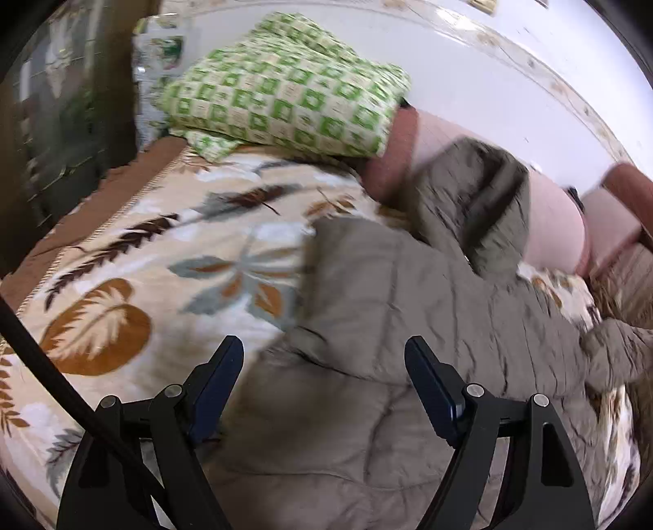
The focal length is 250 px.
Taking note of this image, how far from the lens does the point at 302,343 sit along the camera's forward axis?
18.4 cm

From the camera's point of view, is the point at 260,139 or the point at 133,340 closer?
the point at 133,340

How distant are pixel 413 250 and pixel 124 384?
1.049ft

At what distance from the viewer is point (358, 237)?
25.8 cm

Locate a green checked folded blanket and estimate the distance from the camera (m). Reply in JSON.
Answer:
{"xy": [286, 86], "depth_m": 0.356}

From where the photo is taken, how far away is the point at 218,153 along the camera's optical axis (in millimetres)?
440

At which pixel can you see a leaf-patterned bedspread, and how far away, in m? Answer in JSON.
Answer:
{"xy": [135, 265], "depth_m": 0.247}

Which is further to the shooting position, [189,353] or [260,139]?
[260,139]

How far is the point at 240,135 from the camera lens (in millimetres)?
441

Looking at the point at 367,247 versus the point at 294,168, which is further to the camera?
the point at 294,168

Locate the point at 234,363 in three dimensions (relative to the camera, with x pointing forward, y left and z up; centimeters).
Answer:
(9.8, 3.9, -3.9)

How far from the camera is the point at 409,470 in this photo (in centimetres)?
13.4

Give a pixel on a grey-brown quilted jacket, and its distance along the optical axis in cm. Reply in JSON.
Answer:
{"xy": [388, 285], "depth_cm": 21.9}

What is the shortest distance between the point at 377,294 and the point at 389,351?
5.0 cm

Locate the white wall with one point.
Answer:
(510, 82)

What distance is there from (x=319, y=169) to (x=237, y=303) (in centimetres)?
34.5

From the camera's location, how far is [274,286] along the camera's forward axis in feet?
0.904

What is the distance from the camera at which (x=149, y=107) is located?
0.522 m

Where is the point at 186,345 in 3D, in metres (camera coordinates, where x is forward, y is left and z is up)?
(0.196, 0.125, -0.066)

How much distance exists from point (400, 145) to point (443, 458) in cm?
52.9

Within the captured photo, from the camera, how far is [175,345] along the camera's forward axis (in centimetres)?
19.3
